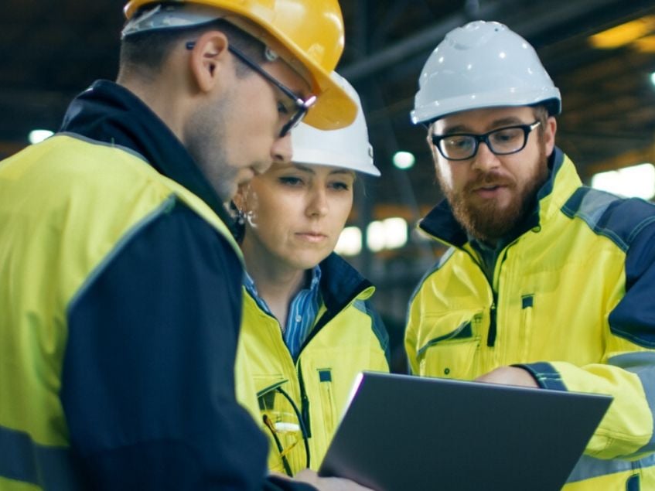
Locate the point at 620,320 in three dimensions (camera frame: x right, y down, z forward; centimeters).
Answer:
(62, 16, 208)

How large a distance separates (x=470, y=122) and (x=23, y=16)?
44.9 ft

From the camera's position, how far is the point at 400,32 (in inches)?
582

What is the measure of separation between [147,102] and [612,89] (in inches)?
679

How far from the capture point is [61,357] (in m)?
1.20

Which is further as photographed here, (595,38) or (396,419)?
(595,38)

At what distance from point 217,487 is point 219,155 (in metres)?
0.49

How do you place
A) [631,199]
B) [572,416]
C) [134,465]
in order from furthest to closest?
[631,199]
[572,416]
[134,465]

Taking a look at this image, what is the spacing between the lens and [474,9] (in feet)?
26.4

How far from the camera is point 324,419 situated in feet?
7.73

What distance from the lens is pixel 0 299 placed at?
1260 millimetres

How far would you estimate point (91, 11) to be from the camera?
14846mm

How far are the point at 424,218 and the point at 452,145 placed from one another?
27 cm

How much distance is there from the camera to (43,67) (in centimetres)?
1765

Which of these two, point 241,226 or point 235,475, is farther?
point 241,226

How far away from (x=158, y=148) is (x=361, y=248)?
429 inches

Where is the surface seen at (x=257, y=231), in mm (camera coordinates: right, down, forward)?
(-175, -35, 2499)

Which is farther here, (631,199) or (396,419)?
(631,199)

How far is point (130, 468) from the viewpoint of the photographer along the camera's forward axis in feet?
3.74

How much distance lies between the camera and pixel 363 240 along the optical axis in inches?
465

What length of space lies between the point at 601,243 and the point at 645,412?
0.44m

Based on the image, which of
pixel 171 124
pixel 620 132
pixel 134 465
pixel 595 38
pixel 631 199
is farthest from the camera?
pixel 620 132

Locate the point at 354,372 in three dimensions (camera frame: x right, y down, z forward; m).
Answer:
(0.07, 0.31, 2.46)
